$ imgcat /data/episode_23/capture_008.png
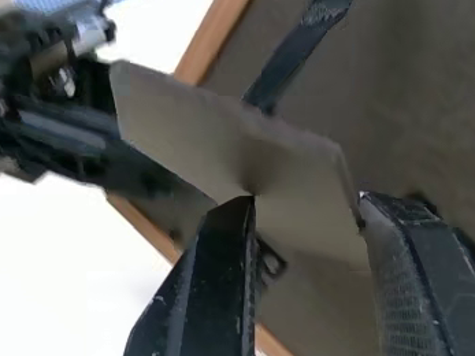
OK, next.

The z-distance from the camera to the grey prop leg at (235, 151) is 3.6 inches.
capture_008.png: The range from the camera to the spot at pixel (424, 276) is 2.7 inches.
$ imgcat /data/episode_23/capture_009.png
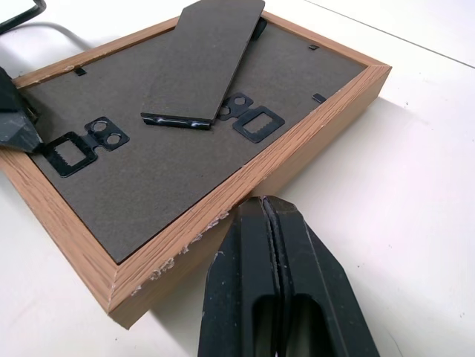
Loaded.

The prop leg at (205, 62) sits 5.6 inches from the camera.
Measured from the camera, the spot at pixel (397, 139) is 6.3 inches away.
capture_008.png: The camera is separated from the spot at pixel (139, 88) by 3.8 inches.
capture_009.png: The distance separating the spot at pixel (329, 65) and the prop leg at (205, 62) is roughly 2.6 inches.
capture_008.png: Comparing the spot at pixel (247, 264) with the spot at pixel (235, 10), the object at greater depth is the spot at pixel (235, 10).
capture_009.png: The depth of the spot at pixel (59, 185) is 3.8 inches.
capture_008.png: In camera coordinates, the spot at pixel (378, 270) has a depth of 3.3 inches.
